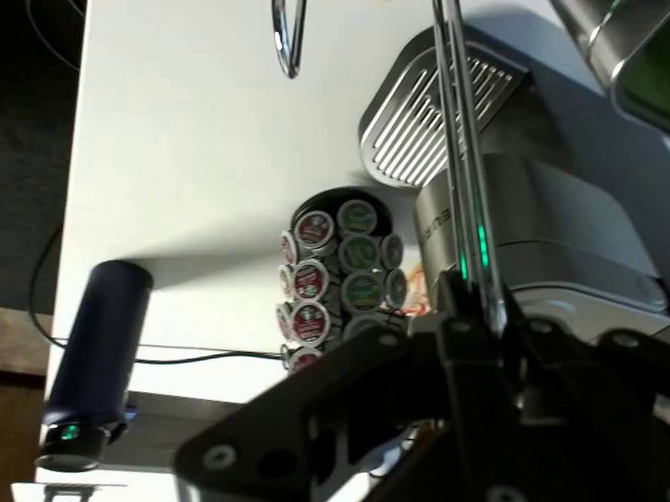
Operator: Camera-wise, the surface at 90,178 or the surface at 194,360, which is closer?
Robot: the surface at 90,178
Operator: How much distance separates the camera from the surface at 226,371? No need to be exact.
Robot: about 1072 mm
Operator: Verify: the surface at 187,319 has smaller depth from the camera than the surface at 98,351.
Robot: no
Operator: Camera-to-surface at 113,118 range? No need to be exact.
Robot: about 601 mm
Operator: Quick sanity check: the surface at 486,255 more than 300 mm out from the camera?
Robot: no
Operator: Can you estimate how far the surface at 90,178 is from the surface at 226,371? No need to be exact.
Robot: about 533 mm
